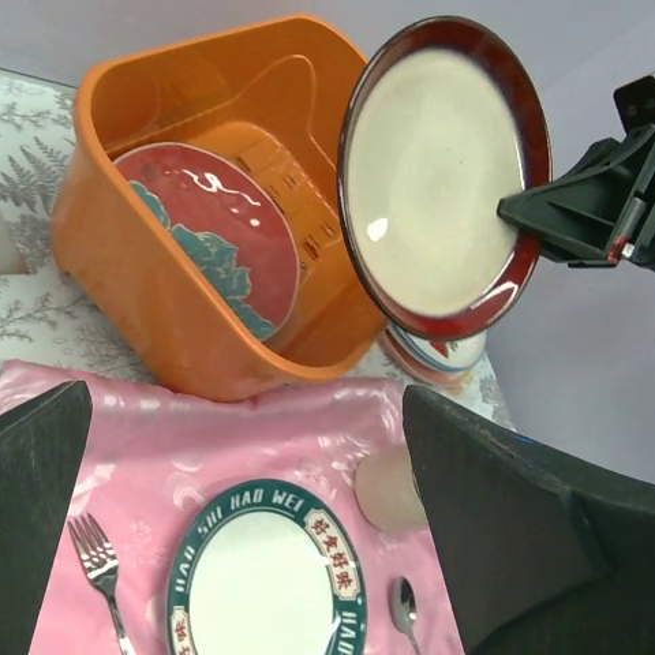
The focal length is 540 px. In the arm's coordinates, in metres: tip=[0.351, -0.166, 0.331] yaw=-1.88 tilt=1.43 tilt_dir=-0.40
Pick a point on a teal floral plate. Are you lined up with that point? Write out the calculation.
Teal floral plate: pixel (213, 234)
Where the gripper would land if lowered vertically: (5, 537)
Error right in the picture ≈ 0.121 m
Error up in the picture ≈ 0.291 m
Picture right, in the arm's axes = (cos(yaw), sin(yaw)) = (cos(-1.88), sin(-1.88)) = (-0.304, -0.953)
Picture up, in the arm's axes = (-sin(yaw), cos(yaw)) = (0.953, -0.304)
Move = error right × picture right + error up × picture up = 0.121 × (-0.304, -0.953) + 0.291 × (0.953, -0.304) = (0.241, -0.204) m
New position = tip + move = (0.351, -0.166) + (0.241, -0.204) = (0.592, -0.370) m
Distance to move = √(0.241² + (-0.204)²) = 0.316 m
Lined up (within 0.02 m)? 0.316 ≥ 0.02, so no
